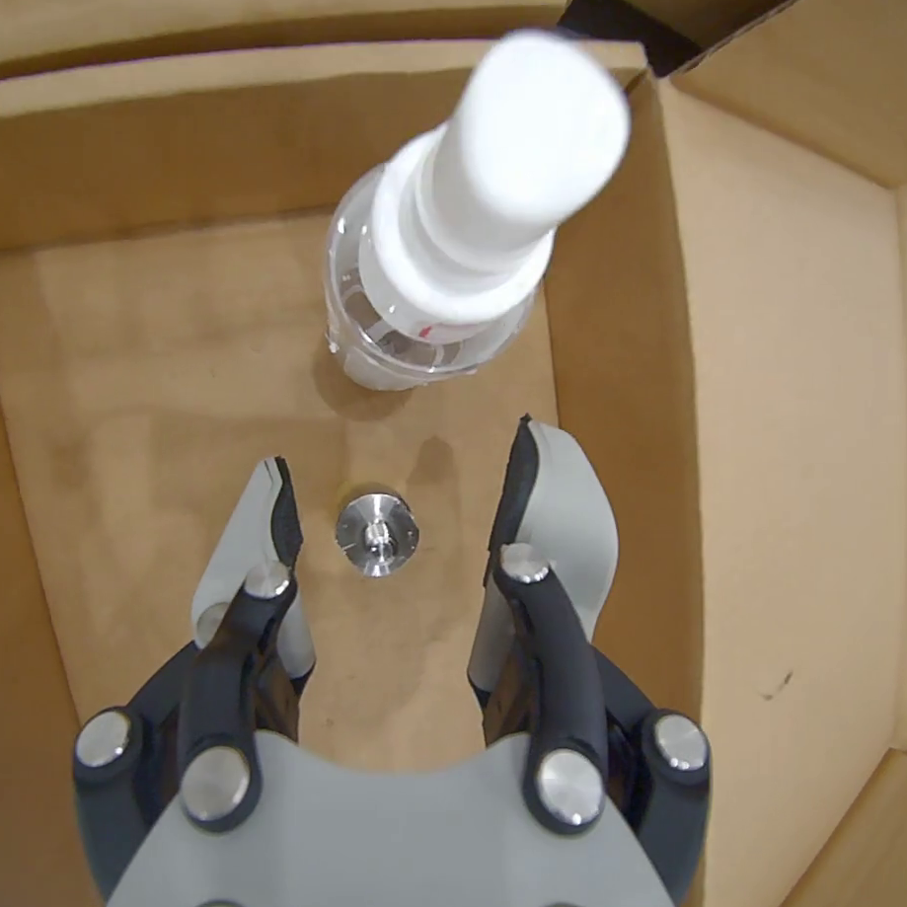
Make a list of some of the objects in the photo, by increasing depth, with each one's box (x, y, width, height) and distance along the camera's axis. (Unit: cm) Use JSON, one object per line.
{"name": "small round metal part", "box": [180, 745, 71, 77], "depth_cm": 5.6}
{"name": "small round metal part", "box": [536, 749, 69, 77], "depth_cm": 5.6}
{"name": "clear plastic spray bottle", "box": [325, 31, 305, 359], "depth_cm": 5.8}
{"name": "small round metal part", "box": [653, 714, 57, 58], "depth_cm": 6.7}
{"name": "small round metal part", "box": [75, 710, 56, 59], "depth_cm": 6.8}
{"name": "small round metal part", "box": [243, 560, 48, 40], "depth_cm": 8.9}
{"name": "small round metal part", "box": [499, 543, 51, 40], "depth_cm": 8.9}

